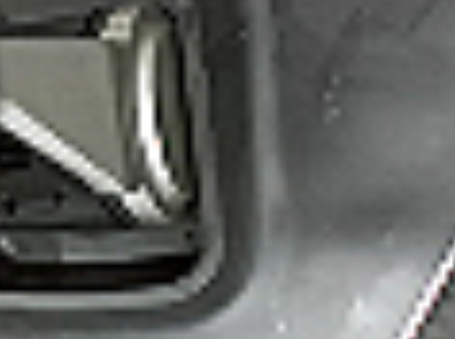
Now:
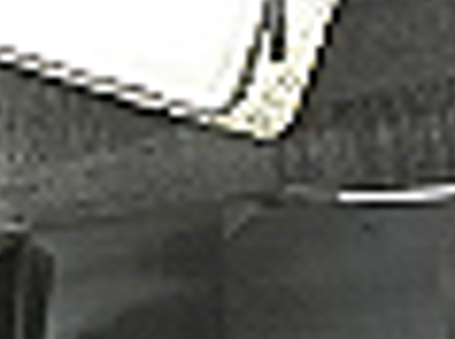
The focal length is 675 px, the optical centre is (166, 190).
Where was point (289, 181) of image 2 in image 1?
out of view
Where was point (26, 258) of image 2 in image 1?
out of view
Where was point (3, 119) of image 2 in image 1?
out of view
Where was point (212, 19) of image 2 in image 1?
out of view
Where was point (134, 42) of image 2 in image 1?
out of view
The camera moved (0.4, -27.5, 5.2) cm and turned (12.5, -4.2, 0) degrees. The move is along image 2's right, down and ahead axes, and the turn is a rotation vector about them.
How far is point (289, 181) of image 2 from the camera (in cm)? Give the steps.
Same point in image 1: out of view, so can't triangulate
Depth by eye ≈ 67.8 cm
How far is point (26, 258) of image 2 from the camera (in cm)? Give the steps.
Same point in image 1: out of view, so can't triangulate
Depth by eye ≈ 53.9 cm
